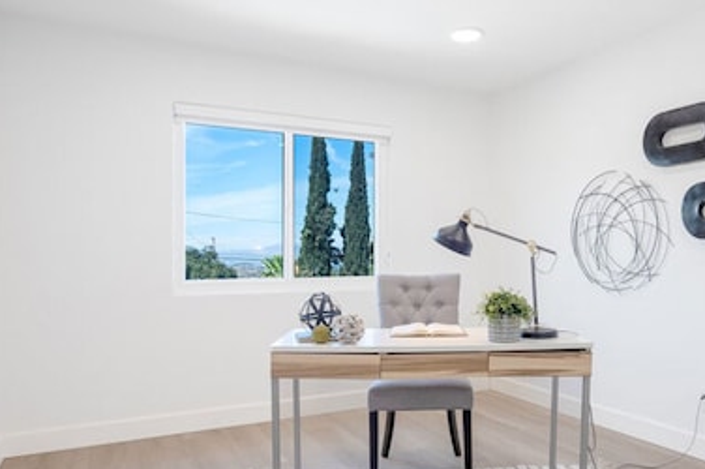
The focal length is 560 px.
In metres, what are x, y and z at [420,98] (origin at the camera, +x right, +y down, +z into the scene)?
(0.55, -1.05, 4.34)

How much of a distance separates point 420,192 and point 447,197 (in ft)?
0.78

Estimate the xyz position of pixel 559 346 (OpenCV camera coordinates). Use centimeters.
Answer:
(82, 44, 211)

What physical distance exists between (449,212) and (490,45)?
4.51 feet

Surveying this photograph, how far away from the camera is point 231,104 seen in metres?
3.83

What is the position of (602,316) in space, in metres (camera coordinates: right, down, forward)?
(1.60, 0.52, 3.35)

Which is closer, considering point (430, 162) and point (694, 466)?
point (694, 466)

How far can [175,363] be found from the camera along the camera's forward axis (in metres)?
3.60

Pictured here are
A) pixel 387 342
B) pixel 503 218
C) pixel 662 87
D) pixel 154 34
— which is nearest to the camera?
pixel 387 342

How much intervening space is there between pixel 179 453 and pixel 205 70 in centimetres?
229

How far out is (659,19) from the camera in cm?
293

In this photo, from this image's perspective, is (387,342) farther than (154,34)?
No

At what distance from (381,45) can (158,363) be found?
237 centimetres

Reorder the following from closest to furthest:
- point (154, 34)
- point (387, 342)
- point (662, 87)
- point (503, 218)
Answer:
point (387, 342) < point (662, 87) < point (154, 34) < point (503, 218)

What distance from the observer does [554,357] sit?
2117 mm

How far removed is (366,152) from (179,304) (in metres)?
1.69

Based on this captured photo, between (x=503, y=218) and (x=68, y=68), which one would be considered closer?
(x=68, y=68)

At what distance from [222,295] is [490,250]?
2100mm

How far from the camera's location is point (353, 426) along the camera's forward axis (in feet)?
11.6

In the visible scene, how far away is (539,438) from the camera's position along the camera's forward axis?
3145 millimetres

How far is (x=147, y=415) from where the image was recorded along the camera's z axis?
3.50 meters

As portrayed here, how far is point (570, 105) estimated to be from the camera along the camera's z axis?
3.68 meters

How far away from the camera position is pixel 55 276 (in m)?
3.40
